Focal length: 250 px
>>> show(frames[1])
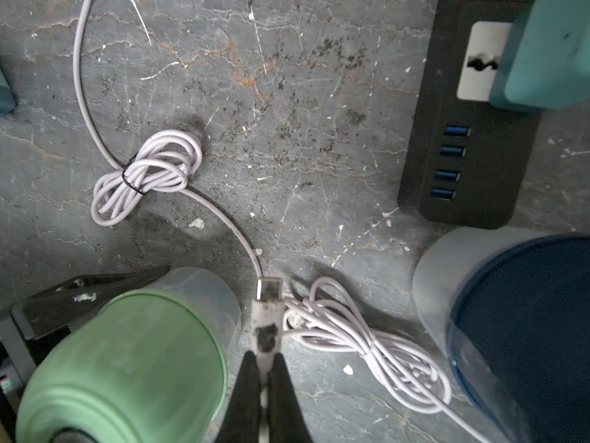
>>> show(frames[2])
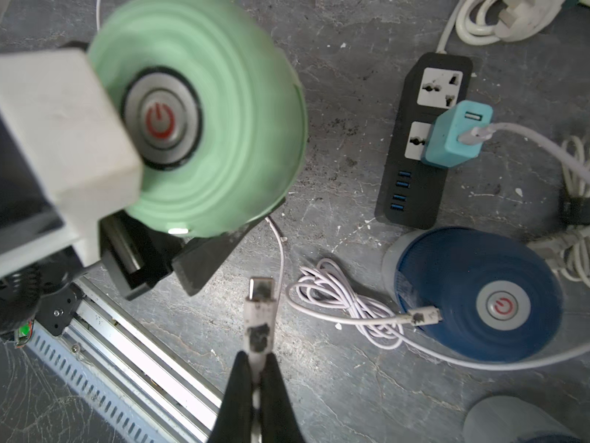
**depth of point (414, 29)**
29.3 centimetres

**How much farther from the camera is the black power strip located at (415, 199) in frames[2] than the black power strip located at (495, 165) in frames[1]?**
12.0 centimetres

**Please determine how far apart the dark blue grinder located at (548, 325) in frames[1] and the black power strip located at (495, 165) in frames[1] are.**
8.1 centimetres

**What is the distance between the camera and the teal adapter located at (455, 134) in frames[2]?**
21.9 centimetres

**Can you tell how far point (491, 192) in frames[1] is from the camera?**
14.6 centimetres

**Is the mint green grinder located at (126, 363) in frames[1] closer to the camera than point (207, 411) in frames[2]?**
yes

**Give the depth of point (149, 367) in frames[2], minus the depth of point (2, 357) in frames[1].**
18.6 centimetres

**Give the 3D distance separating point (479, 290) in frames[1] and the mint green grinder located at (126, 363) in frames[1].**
15.7 centimetres

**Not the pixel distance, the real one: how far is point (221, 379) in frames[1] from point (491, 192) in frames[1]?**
17.5 centimetres

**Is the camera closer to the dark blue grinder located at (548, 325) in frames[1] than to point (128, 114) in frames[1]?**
yes

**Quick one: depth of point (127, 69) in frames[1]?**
17.3 centimetres

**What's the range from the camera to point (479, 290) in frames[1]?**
12.0 centimetres

